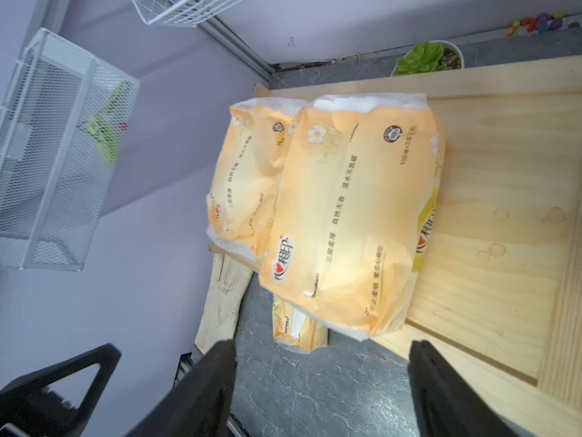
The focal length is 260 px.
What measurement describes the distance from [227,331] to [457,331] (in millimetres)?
521

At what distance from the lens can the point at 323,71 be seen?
0.541 meters

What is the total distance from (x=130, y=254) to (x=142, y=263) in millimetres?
30

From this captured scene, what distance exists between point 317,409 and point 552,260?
414 millimetres

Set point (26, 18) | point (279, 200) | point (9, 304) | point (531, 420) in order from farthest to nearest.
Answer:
point (9, 304) > point (26, 18) > point (279, 200) > point (531, 420)

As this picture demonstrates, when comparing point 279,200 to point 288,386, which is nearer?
point 279,200

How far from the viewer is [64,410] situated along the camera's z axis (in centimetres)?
22.8

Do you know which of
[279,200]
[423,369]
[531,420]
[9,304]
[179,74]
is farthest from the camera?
[179,74]

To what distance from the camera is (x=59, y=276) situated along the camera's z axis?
1.677ft

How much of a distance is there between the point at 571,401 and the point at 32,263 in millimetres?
498

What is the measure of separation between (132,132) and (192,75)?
168mm

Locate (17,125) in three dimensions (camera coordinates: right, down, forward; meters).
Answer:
(-0.385, -0.125, 0.415)

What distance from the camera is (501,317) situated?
0.427 feet

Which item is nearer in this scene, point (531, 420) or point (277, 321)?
point (531, 420)

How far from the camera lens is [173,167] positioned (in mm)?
598

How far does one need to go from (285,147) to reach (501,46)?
36.0 centimetres

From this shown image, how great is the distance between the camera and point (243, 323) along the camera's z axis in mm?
572

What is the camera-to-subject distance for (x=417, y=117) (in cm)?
14.2

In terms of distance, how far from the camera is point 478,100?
0.151 meters

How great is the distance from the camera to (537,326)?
0.120 meters

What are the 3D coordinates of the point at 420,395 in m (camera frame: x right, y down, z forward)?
(0.040, 0.051, 0.079)

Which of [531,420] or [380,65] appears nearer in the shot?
[531,420]

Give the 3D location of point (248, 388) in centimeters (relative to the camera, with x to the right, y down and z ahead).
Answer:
(-7.9, 30.6, 53.4)
